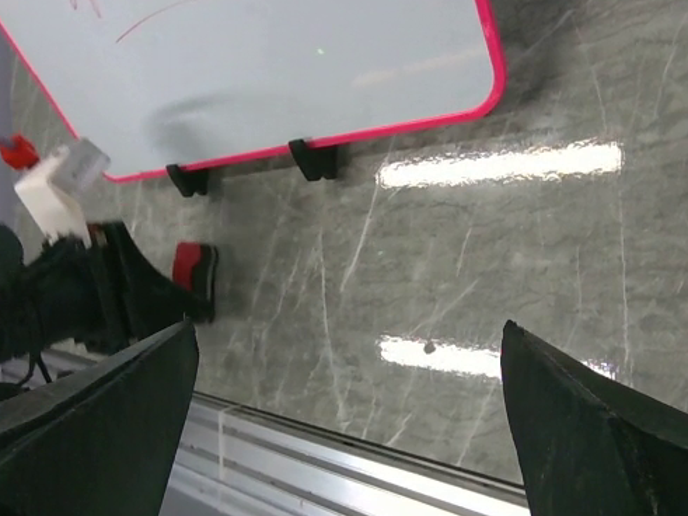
Are the camera and point column 83, row 177 separated by more than 25 cm? (Y/N) Answer: Y
Is the distance from the camera to point column 294, row 117 greater than the distance to point column 374, row 60? (Y/N) Answer: Y
If I'm looking through this camera, how far away is point column 503, row 122? Answer: about 31.6 cm
How far away from the viewer does point column 485, row 166 sit? Answer: about 32.4 cm
What's the range from the camera to point column 153, row 480? Answer: about 11.9 cm
Could you estimate how far point column 428, row 492 is from the camera? Answer: about 35.1 cm
Now find how far point column 485, row 166 is from point column 374, row 60. Answer: about 8.8 cm
